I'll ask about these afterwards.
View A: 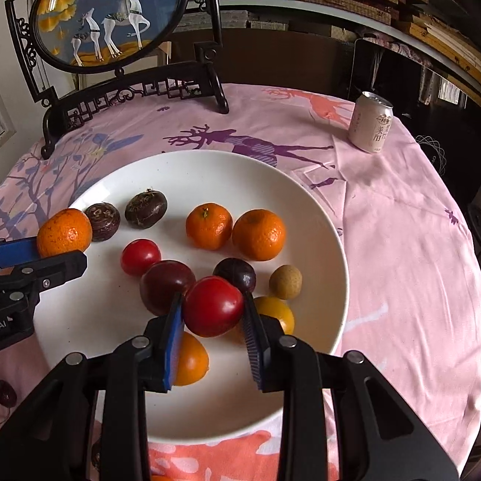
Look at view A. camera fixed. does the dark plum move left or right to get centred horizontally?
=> right
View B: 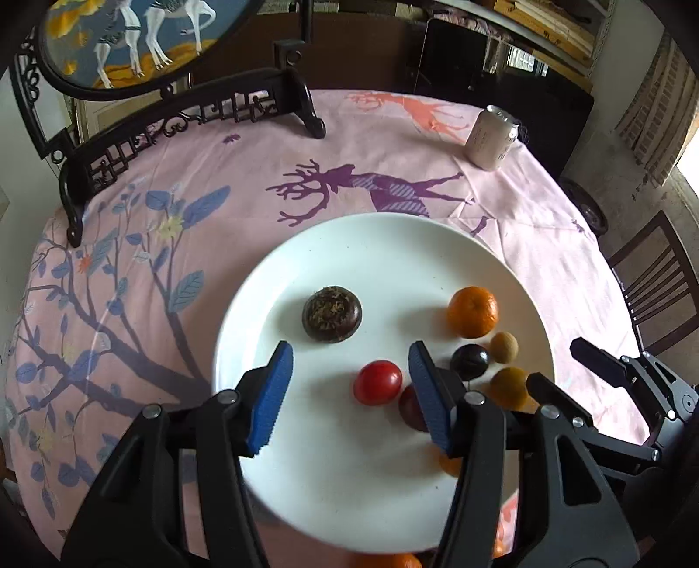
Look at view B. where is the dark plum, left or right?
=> right
